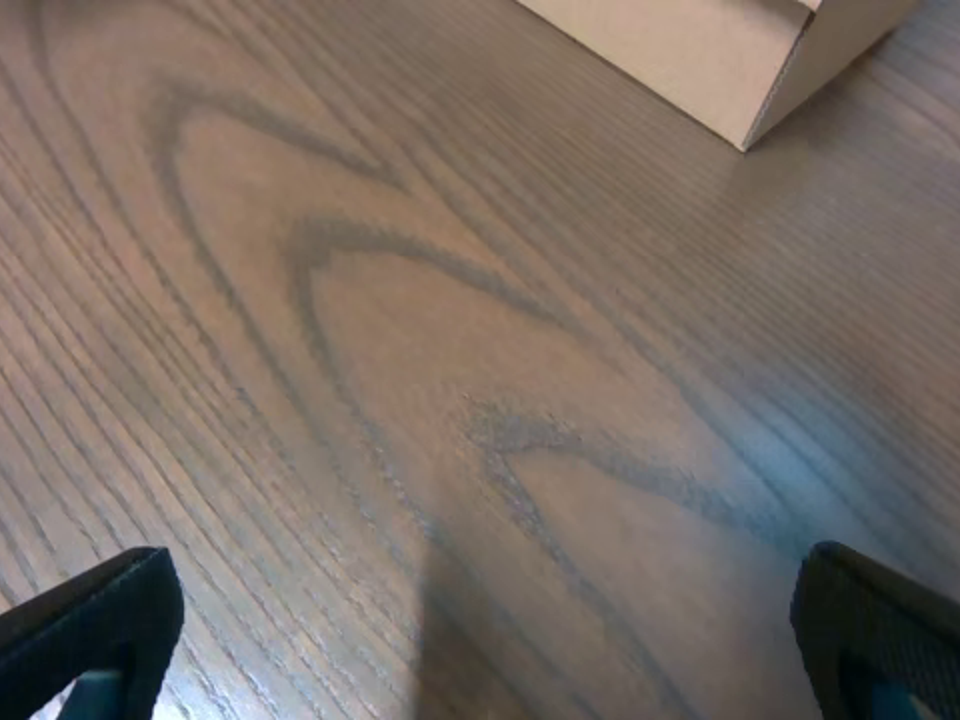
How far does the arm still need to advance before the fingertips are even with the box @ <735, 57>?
0.184 meters

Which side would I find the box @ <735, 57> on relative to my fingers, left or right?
right

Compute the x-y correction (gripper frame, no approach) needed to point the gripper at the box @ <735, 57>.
right by 0.089 meters, then up by 0.073 meters

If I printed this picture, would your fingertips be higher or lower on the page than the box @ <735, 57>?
lower

